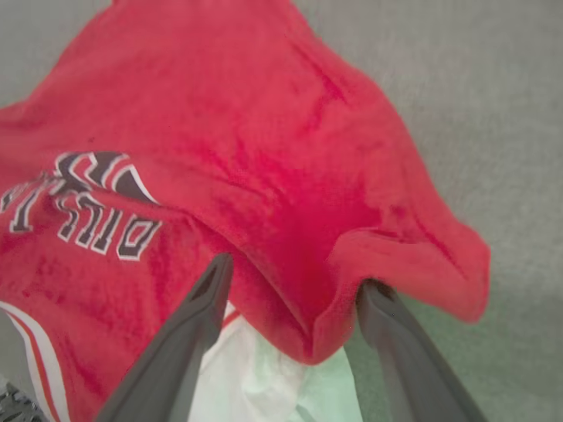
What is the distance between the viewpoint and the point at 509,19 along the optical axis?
16.1cm

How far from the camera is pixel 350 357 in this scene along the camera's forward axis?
0.472 feet

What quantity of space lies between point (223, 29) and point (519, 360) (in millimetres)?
245

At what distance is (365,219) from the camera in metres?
0.137

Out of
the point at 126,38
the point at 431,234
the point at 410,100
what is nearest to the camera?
the point at 431,234

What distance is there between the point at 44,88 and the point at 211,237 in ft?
0.663

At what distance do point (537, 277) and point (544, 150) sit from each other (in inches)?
2.49

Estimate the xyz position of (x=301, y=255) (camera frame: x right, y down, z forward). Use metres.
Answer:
(0.010, 0.023, 0.144)

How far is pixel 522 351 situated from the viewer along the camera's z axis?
0.408ft

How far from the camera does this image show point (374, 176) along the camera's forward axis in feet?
0.457

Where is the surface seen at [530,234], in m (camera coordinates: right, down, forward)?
(0.117, 0.011, 0.132)

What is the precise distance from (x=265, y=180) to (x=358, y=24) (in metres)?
0.121

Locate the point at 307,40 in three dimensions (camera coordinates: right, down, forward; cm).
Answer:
(1.5, -10.0, 16.8)

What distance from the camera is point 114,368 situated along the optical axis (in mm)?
164

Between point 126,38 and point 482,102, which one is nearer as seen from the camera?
point 482,102

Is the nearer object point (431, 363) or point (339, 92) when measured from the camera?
point (431, 363)

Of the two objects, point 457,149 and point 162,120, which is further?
point 162,120

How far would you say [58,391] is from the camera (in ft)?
0.543

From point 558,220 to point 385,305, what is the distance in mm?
113

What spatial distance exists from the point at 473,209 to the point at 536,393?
0.278 feet

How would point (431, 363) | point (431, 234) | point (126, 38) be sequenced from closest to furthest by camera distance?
point (431, 363), point (431, 234), point (126, 38)

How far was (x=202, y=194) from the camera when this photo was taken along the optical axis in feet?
0.534

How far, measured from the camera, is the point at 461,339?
132 mm
